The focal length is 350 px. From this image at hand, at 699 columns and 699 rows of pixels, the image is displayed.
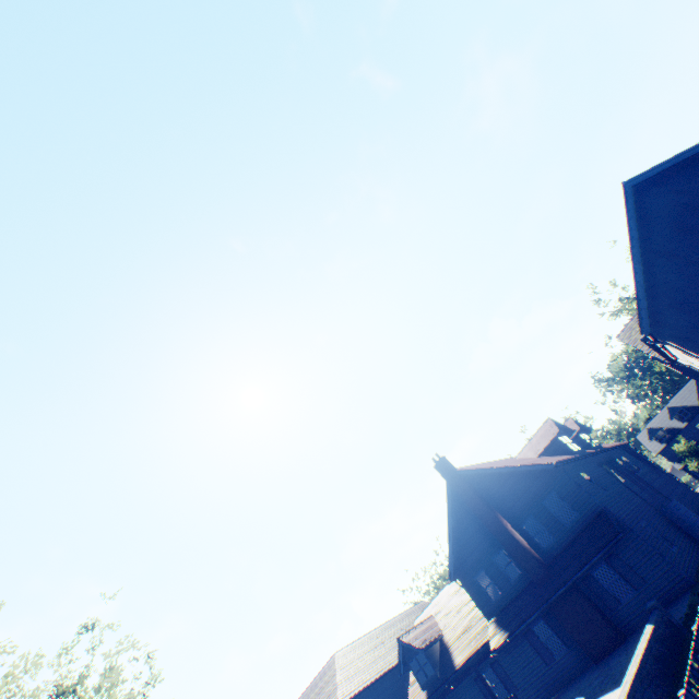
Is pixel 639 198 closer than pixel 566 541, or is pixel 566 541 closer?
pixel 639 198

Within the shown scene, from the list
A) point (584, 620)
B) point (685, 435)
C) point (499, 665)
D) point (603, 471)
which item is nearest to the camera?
point (584, 620)

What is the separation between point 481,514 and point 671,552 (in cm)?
895

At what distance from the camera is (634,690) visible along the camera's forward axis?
8.95 m

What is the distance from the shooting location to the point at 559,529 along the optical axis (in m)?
19.3

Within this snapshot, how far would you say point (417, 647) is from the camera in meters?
24.3

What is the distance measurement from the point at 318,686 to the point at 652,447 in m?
67.1

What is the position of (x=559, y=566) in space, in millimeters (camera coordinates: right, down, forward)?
(11195, 11544, 18609)

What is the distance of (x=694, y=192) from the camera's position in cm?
1427

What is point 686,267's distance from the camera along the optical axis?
46.5 feet

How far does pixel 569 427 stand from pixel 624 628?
51.2 ft

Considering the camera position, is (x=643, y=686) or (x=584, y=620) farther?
(x=584, y=620)

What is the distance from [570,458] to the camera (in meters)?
21.1

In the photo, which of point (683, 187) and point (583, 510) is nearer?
point (683, 187)

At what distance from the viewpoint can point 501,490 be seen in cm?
2180

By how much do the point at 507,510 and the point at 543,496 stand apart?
8.04 feet

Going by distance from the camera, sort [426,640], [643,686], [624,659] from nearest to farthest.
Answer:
[643,686], [624,659], [426,640]

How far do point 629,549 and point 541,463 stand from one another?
16.9ft

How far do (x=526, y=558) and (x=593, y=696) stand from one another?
6.33 m

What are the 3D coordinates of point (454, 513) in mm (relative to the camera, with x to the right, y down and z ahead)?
(7209, 11243, 23906)

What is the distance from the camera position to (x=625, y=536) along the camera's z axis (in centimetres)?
1722

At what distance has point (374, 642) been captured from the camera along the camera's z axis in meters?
38.3

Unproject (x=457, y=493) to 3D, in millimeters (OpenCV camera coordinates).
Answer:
(7181, 9586, 23328)
